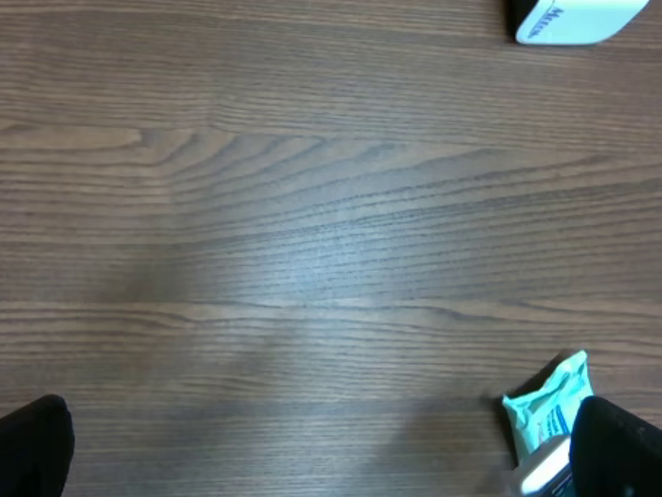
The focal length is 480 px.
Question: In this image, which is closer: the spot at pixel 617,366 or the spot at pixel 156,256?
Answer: Between the spot at pixel 617,366 and the spot at pixel 156,256, the one closer to the camera is the spot at pixel 156,256.

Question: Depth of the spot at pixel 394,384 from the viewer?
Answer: Relative to the camera, the spot at pixel 394,384 sits at a depth of 34.8 cm.

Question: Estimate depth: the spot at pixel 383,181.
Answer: As far as I can tell, the spot at pixel 383,181 is 36.2 cm from the camera.

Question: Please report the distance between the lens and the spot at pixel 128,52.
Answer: The distance between the lens and the spot at pixel 128,52 is 33.7 cm.

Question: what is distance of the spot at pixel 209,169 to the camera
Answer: The estimated depth of the spot at pixel 209,169 from the camera is 33.9 cm.

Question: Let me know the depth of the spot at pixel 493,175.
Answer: The distance from the camera to the spot at pixel 493,175 is 37.9 cm.

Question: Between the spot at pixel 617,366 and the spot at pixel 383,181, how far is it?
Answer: The Euclidean distance from the spot at pixel 383,181 to the spot at pixel 617,366 measures 23.7 cm.

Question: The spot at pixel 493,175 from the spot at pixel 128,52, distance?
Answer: The 3D distance between the spot at pixel 493,175 and the spot at pixel 128,52 comes to 28.9 cm.

